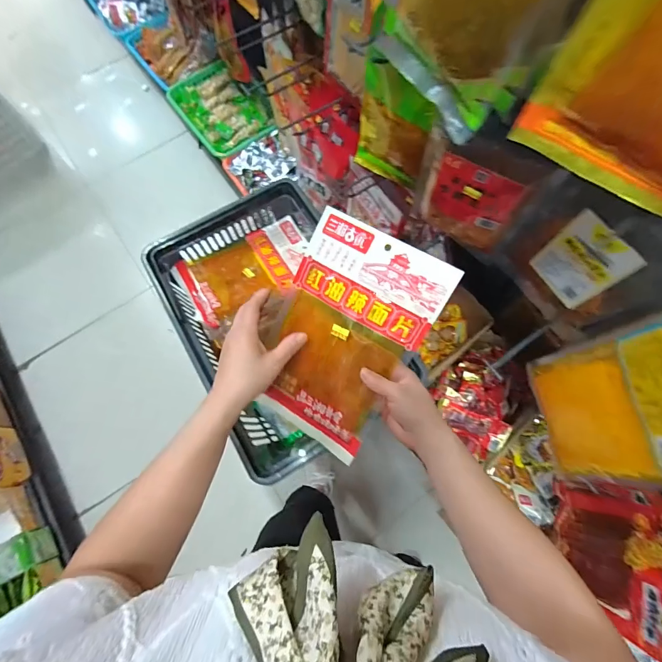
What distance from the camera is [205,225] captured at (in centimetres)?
66.9

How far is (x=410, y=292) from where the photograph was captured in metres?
0.402

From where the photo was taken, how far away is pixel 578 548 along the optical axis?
2.180ft

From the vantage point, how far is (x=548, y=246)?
51.9 centimetres

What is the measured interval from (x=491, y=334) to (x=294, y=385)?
2.327 feet

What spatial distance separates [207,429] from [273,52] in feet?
3.249

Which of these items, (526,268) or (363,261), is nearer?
(363,261)

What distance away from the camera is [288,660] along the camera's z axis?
0.533 feet

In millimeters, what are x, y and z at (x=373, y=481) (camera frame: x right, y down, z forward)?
(141, 501, 1192)

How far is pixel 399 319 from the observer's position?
409 mm

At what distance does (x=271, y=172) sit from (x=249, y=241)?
24.19 inches

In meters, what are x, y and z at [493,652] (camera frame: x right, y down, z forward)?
(0.087, 0.171, 0.190)

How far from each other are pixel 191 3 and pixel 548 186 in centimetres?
126.0

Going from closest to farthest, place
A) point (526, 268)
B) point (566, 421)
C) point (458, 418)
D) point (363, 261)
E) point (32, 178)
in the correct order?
point (363, 261) → point (566, 421) → point (526, 268) → point (458, 418) → point (32, 178)

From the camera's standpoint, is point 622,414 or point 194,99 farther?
point 194,99

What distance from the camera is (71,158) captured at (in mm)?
1549

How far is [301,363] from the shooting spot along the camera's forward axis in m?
0.457

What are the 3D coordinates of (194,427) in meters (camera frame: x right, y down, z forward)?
(-0.133, 0.094, 0.349)

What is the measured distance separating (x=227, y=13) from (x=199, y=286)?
2.980 feet

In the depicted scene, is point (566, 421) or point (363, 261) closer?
point (363, 261)

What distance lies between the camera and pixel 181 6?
1.122m

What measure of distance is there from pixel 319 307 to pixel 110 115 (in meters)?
1.765

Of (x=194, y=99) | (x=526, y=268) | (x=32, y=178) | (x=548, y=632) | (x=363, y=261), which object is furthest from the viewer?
(x=32, y=178)
